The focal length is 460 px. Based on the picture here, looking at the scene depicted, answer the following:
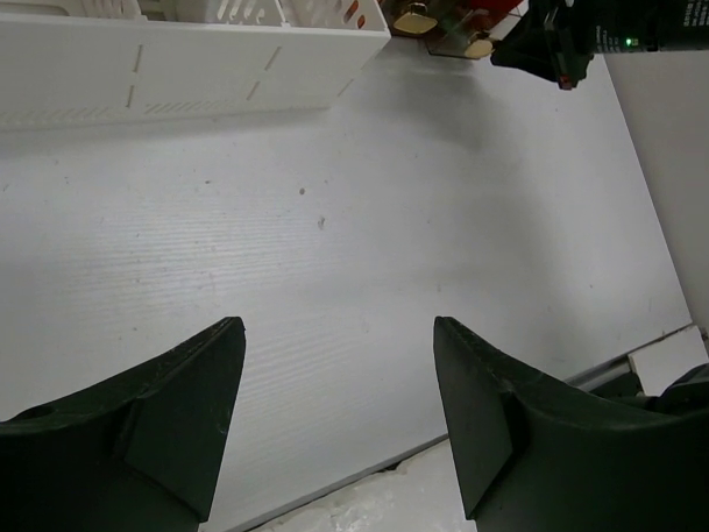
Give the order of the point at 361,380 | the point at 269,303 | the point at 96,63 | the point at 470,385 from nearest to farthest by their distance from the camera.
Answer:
the point at 470,385 → the point at 96,63 → the point at 269,303 → the point at 361,380

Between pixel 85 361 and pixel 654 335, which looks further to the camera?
pixel 654 335

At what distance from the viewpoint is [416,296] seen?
1.240ft

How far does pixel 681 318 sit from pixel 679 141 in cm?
24.6

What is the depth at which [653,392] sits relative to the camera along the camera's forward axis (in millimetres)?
524

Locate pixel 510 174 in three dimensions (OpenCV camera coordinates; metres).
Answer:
(0.167, -0.098, 0.490)

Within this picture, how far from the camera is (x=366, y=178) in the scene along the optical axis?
382mm

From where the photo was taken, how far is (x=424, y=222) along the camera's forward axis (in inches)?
15.91

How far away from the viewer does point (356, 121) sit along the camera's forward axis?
1.287 feet

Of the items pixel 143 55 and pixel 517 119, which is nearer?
pixel 143 55

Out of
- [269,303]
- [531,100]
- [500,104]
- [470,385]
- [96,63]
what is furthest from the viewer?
[531,100]

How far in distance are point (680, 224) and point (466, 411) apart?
0.69 m

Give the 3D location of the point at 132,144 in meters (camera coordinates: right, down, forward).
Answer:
(-0.140, -0.076, 0.286)

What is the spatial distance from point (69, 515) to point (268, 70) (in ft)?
0.92

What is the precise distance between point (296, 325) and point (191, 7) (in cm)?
19.8

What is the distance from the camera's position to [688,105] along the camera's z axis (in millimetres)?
621

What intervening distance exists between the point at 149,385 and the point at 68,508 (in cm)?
2.9

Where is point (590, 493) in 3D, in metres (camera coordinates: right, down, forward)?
(0.029, 0.028, 0.055)

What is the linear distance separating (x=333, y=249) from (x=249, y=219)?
0.07 m

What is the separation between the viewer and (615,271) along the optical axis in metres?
0.55

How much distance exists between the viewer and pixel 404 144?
0.41m

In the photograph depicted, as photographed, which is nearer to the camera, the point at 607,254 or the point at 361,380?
the point at 361,380

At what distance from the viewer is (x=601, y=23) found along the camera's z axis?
0.35 metres
